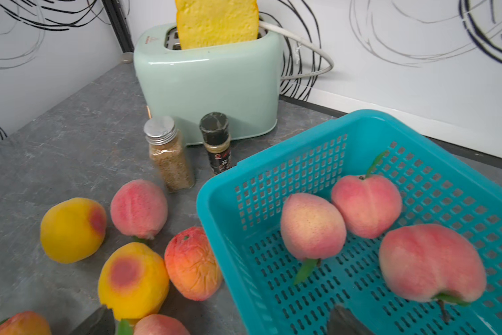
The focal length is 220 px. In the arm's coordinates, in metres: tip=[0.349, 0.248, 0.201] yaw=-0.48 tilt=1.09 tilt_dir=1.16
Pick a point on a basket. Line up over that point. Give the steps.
Basket: at (220, 209)
Spot straight below the gripper: (236, 313)
Offset right in the image ≈ -0.018 m
Offset up in the image ≈ 0.098 m
Image right, in the arm's axes = (cos(yaw), sin(yaw)) = (cos(-0.48), sin(-0.48)) = (0.887, -0.462)
Image up, in the arm's axes = (-sin(yaw), cos(yaw)) = (0.462, 0.887)
Move = offset right * image right + offset up * image up = -0.018 * (0.887, -0.462) + 0.098 * (0.462, 0.887) = (0.029, 0.095) m
Target = tip + move = (0.349, 0.248) + (0.029, 0.095) = (0.378, 0.343) m
Distance to move = sqrt(0.029^2 + 0.095^2) = 0.099 m
Lined up already (within 0.02 m)? 0.099 >= 0.02, so no
